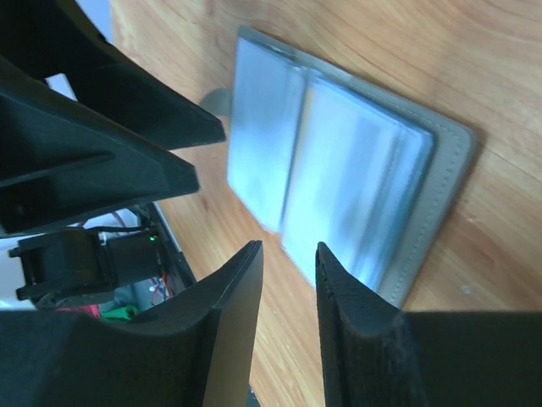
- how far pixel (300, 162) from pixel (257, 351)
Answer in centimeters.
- Roughly 18.8 centimeters.
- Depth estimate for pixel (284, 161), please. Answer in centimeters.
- Roughly 19.2 centimeters.
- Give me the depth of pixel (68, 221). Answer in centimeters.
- Roughly 16.2 centimeters.
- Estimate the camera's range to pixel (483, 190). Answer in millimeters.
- Roughly 111 millimeters.
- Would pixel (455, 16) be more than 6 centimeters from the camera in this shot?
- Yes.
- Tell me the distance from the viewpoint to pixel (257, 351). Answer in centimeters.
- Roughly 30.0 centimeters.
